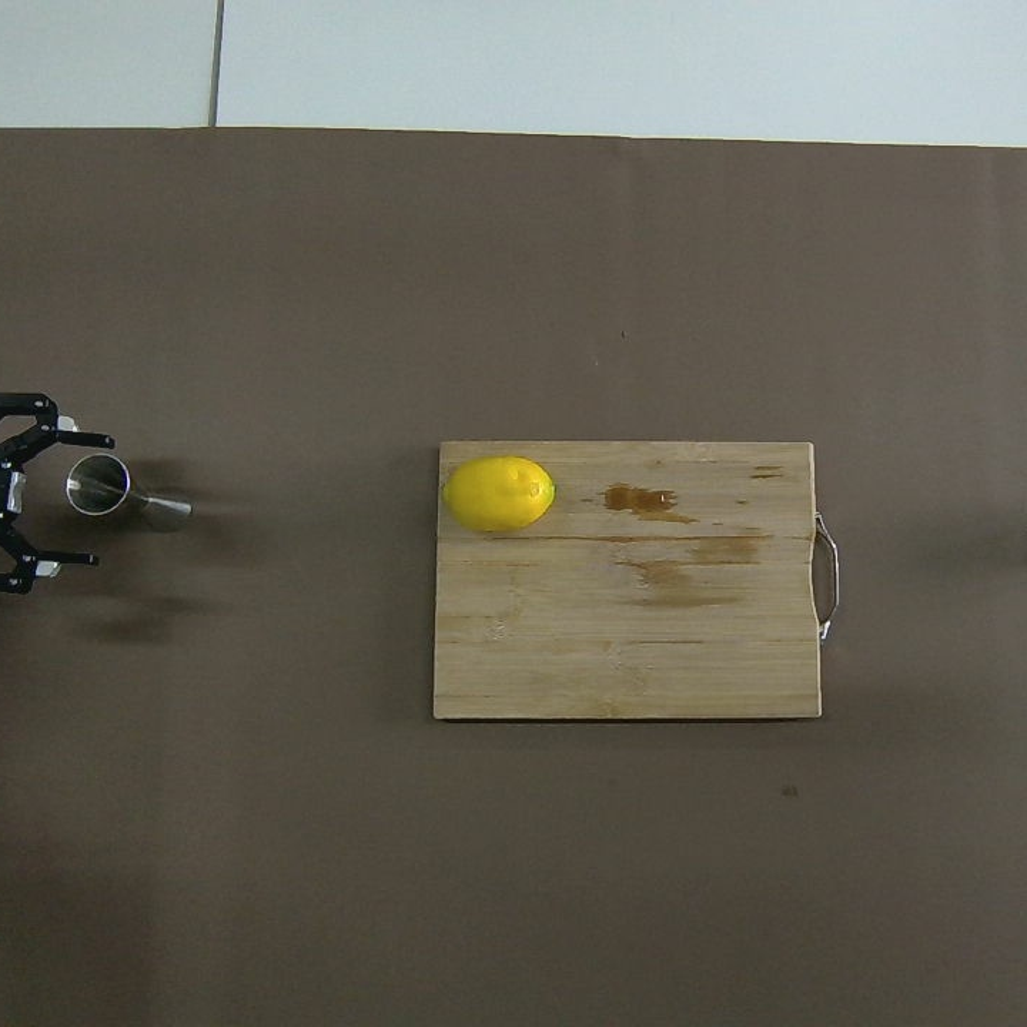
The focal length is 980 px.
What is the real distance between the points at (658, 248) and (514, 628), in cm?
37.9
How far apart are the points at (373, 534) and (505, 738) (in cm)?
21.7
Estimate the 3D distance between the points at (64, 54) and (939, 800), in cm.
107.1
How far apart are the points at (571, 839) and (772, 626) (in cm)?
25.3
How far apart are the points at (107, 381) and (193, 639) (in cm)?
25.1
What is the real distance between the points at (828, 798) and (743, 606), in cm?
18.2
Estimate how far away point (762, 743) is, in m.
0.86
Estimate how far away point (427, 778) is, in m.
0.85
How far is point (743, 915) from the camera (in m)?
0.83
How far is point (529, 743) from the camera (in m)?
0.85
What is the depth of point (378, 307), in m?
0.90
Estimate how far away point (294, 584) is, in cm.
86.7
